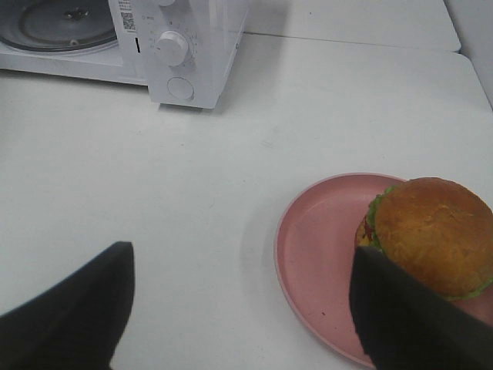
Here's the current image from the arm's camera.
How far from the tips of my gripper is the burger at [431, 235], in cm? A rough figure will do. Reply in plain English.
Right now, the burger at [431, 235] is 24 cm from the gripper tips.
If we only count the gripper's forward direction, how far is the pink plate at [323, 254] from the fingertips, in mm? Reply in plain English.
The forward offset of the pink plate at [323, 254] from the gripper's fingertips along the tool axis is 235 mm.
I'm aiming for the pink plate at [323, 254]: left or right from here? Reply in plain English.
In the photo, the pink plate at [323, 254] is found to the right of the gripper.
